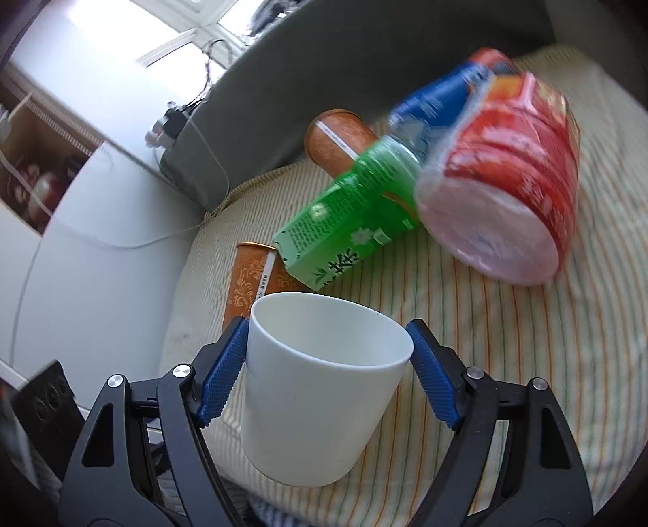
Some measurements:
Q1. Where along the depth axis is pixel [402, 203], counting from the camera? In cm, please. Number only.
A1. 14.6

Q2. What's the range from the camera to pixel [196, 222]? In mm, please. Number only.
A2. 627

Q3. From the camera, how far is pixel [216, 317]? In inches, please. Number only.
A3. 12.9

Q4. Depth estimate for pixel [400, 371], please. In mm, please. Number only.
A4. 87

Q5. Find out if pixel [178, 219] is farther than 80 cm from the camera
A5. no

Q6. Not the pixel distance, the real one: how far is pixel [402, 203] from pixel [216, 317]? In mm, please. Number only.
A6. 298

